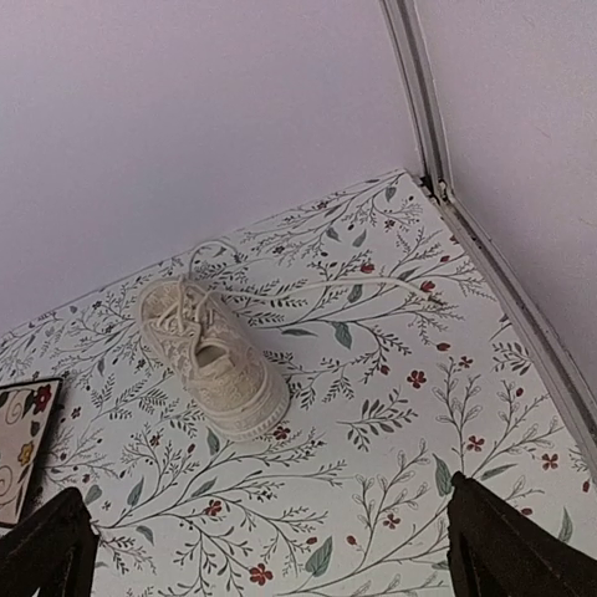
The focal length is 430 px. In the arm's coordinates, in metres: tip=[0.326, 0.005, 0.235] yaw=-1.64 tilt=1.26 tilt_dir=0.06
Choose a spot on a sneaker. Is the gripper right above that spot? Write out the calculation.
Sneaker: at (194, 335)
Where the gripper would land: (391, 583)
Error right in the image ≈ -0.139 m
Error up in the image ≈ 0.232 m
Image right, in the arm's axes = (cos(yaw), sin(yaw)) = (cos(-1.64), sin(-1.64)) = (-0.069, -0.998)
Image up, in the arm's axes = (-sin(yaw), cos(yaw)) = (0.998, -0.069)
Move = error right · image right + error up · image up = -0.139 · (-0.069, -0.998) + 0.232 · (0.998, -0.069) = (0.241, 0.123) m
New position = tip + move = (0.326, 0.005) + (0.241, 0.123) = (0.567, 0.128) m
Length of the move = √(0.241² + 0.123²) = 0.271 m
Lined up (within 0.02 m)? 0.271 ≥ 0.02, so no
